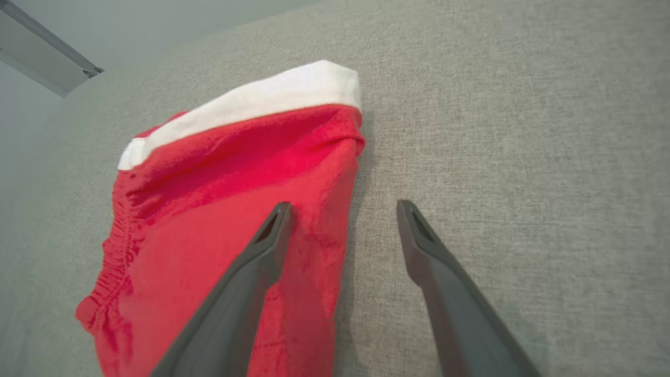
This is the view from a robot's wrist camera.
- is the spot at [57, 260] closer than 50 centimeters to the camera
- Yes
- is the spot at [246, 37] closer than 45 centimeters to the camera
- Yes
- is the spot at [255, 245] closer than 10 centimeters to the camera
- Yes
